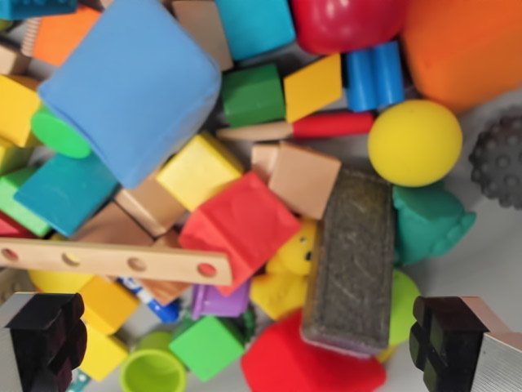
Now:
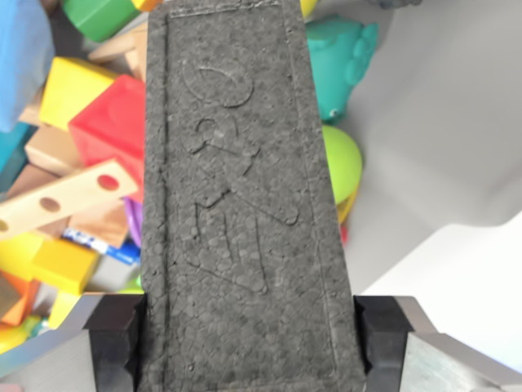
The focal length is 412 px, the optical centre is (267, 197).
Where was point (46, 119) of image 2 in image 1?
[163, 181]
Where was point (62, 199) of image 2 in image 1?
[151, 265]
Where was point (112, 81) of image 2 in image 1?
[239, 175]
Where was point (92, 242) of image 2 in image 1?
[139, 291]
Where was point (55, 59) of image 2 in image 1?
[195, 136]
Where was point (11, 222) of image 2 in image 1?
[85, 262]
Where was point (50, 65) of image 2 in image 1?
[189, 140]
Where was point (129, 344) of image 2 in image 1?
on the gripper
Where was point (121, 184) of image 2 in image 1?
[217, 276]
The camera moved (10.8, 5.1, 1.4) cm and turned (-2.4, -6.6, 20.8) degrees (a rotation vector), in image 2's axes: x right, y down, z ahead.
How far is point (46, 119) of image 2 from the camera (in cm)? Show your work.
Match in image 1: (163, 181)
Lens distortion: small
Corrected for the turn = (163, 181) rotated by (2.4, 6.6, -20.8) degrees = (209, 193)
Shift in x = 209 − 46 = 163 px
Pixels from centre = 209 − 267 = -58 px
Depth = (focal length × move right − pixels from centre × move ahead) ÷ shift = (412 × 10.8 − (-58) × 1.4) ÷ 163 = (4449.6 − (-81.2)) ÷ 163 = 4530.8 ÷ 163 = 27.8 cm
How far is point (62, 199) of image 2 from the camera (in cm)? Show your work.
Match in image 1: (151, 265)
Lens distortion: small
Corrected for the turn = (151, 265) rotated by (2.4, 6.6, -20.8) degrees = (228, 274)
Shift in x = 228 − 62 = 166 px
Pixels from centre = 228 − 267 = -39 px
Depth = (focal length × move right − pixels from centre × move ahead) ÷ shift = (412 × 10.8 − (-39) × 1.4) ÷ 166 = (4449.6 − (-54.6)) ÷ 166 = 4504.2 ÷ 166 = 27.1 cm
